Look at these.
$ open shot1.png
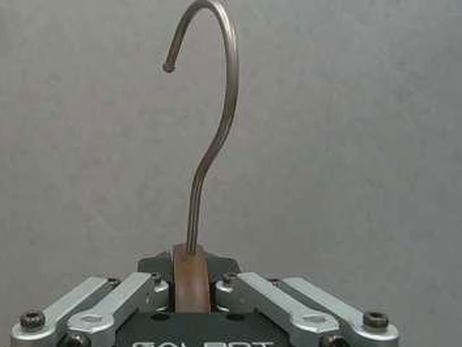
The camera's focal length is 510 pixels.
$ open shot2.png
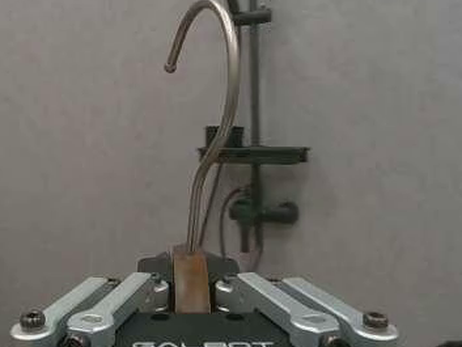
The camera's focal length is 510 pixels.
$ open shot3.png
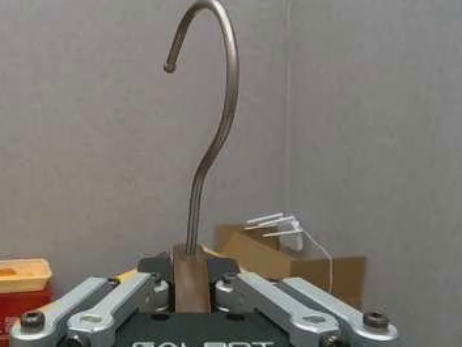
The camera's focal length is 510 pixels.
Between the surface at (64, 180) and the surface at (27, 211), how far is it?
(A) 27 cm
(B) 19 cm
B

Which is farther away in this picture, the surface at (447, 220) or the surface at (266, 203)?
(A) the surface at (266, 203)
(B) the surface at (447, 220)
A

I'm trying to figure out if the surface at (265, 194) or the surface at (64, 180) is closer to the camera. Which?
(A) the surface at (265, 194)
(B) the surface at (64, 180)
B

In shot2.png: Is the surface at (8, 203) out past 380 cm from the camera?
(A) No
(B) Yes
A

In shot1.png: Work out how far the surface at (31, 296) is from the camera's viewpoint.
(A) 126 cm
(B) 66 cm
A

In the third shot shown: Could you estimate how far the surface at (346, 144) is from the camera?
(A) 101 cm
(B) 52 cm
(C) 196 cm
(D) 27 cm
C

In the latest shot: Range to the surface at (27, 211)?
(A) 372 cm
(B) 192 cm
B

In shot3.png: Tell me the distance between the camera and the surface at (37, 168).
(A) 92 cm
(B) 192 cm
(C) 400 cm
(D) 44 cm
B

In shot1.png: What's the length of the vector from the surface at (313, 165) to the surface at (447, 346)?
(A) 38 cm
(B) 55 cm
B

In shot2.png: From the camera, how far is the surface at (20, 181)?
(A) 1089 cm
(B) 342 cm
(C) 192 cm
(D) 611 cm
C

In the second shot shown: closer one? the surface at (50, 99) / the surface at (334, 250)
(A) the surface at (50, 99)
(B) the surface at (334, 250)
B

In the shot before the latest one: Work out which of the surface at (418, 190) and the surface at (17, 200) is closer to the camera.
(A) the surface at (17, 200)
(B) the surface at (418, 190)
B

